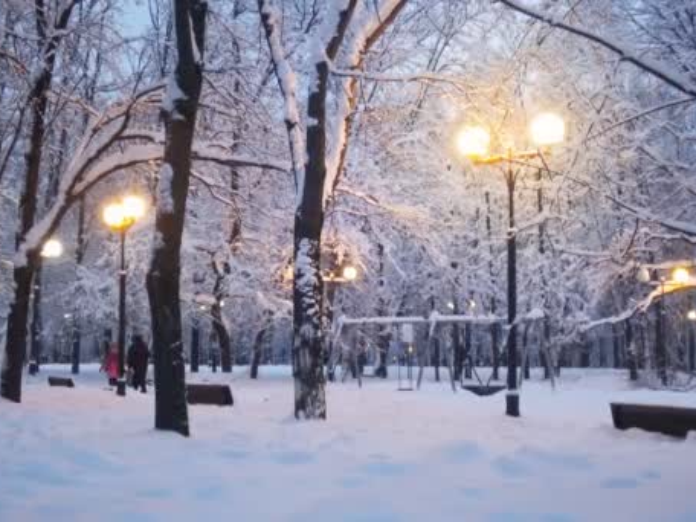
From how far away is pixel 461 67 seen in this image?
67.5ft

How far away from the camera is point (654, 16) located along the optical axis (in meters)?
22.3

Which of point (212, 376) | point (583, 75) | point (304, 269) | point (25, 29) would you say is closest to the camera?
point (304, 269)

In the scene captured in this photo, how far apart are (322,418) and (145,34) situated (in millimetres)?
10238

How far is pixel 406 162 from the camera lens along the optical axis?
22.7 meters

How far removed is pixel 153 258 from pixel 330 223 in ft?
29.9

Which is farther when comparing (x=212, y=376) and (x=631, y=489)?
(x=212, y=376)

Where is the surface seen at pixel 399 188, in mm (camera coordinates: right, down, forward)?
(1484, -2106, 22041)

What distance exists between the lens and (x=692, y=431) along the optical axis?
1025 centimetres

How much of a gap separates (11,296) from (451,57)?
47.7 feet

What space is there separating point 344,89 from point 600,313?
1500 inches

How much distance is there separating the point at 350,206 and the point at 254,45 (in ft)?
24.4

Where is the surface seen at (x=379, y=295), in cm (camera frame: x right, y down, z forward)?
(140, 154, 3395)

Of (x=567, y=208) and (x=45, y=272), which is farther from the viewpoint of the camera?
(x=45, y=272)

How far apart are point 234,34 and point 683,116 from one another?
47.1 feet

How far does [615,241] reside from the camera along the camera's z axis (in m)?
22.6

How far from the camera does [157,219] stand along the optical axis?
9.17 m

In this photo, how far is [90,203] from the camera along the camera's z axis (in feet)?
121

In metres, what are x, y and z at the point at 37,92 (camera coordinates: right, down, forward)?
(-5.96, -3.23, 14.51)

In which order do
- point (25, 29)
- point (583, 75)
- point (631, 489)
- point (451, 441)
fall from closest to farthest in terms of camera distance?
point (631, 489) < point (451, 441) < point (25, 29) < point (583, 75)

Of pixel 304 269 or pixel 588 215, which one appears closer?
pixel 304 269

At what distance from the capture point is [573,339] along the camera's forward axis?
32434mm

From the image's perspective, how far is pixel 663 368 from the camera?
2732 cm
